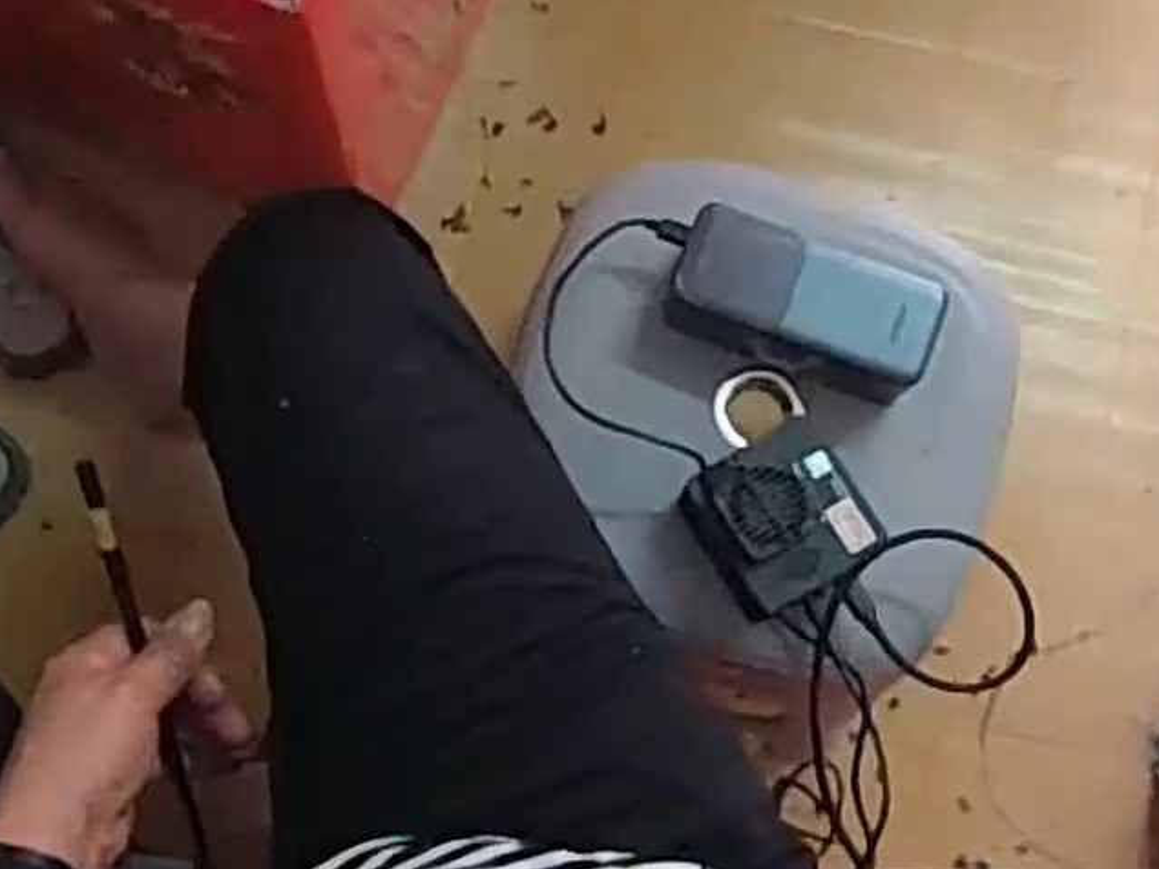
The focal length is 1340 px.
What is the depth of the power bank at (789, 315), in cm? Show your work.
Endpoints: (677, 259), (933, 351)
Physical size ≈ 13.7 cm
Apparent size = sqrt((933 - 677)^2 + (351 - 259)^2) = 272 px
Distance from the camera = focal length * physical size / apparent size = 1340 * 13.7 / 272 = 67.5 cm
